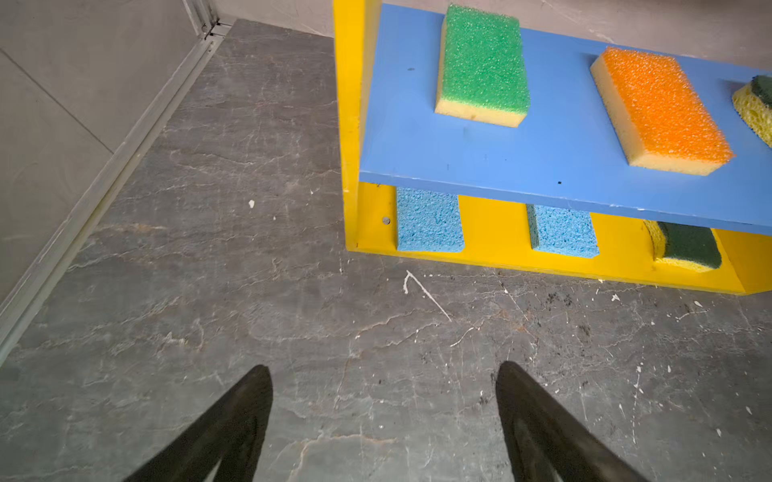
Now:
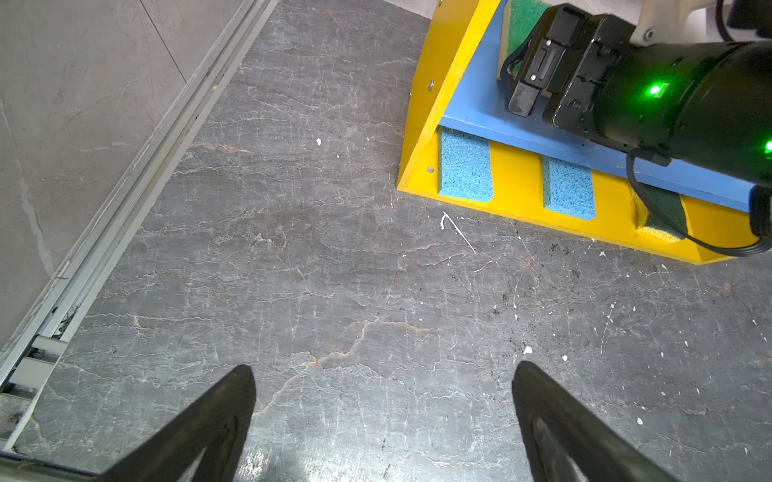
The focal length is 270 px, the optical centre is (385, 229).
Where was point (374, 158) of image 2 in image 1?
[318, 214]
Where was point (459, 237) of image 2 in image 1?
[428, 302]
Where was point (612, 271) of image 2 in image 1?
[632, 319]
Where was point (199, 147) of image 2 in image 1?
[105, 230]
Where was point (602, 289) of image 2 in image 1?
[622, 347]
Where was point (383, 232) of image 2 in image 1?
[330, 308]
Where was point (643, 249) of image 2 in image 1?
[668, 284]
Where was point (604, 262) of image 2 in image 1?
[619, 309]
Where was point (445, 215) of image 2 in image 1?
[409, 274]
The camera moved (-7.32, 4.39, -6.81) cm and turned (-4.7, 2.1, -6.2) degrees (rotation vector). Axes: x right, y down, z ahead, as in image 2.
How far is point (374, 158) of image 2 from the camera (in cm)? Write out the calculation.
Same point in image 1: (318, 214)
Lens distortion: small
Corrected for the turn = (318, 214) rotated by (4.7, -2.1, 6.2) degrees = (310, 184)
Parallax in x = 310 - 374 = -64 px
Pixels from centre = 310 - 385 = -75 px
Depth = (focal length × move right - pixels from centre × move ahead) / parallax = (270 × (-7.32) - (-75) × (-6.81)) / (-64) = (-1976.4 - 510.75) / (-64) = -2487.15 / (-64) = 38.9 cm
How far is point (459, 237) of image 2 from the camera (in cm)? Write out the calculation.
Same point in image 1: (428, 302)
Lens distortion: small
Corrected for the turn = (428, 302) rotated by (4.7, -2.1, 6.2) degrees = (410, 282)
Parallax in x = 410 - 459 = -49 px
Pixels from centre = 410 - 385 = 25 px
Depth = (focal length × move right - pixels from centre × move ahead) / parallax = (270 × (-7.32) - 25 × (-6.81)) / (-49) = (-1976.4 - (-170.25)) / (-49) = -1806.15 / (-49) = 36.9 cm
